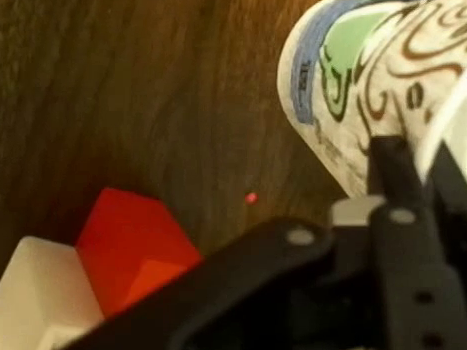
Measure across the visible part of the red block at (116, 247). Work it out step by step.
Real span ≈ 3.9 cm
Endpoints: (84, 267), (170, 215)
Span in pixels = sqrt((170 - 84)^2 + (267 - 215)^2) = 100 px
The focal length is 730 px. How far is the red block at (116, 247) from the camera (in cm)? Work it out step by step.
Distance from the camera = focal length * real span / span in pixels = 730 * 3.9 / 100 = 28.5 cm
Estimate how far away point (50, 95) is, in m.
0.28
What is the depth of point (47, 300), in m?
0.26
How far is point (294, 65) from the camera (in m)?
0.25
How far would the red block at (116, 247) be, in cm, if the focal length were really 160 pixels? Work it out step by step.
Distance from the camera = focal length * real span / span in pixels = 160 * 3.9 / 100 = 6.2 cm
